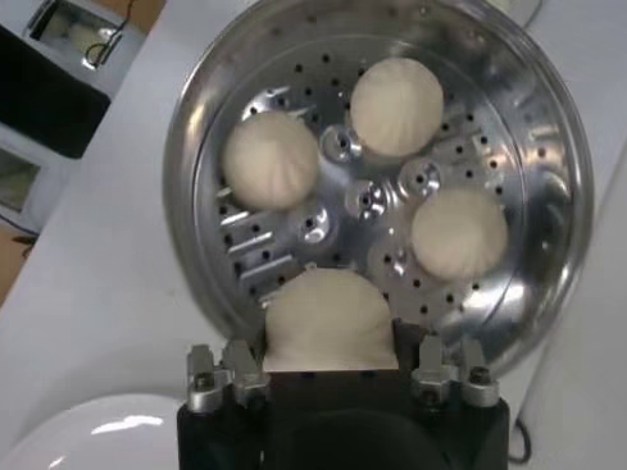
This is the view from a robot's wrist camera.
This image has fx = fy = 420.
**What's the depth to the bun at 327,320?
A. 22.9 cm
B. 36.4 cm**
A. 22.9 cm

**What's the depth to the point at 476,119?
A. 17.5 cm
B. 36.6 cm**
B. 36.6 cm

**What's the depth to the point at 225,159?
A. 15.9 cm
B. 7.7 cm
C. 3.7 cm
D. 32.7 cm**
D. 32.7 cm

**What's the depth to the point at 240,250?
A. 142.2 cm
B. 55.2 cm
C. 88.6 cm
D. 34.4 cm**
D. 34.4 cm

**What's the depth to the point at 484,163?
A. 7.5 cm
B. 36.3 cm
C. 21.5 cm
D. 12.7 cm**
B. 36.3 cm

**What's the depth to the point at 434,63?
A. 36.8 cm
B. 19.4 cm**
A. 36.8 cm

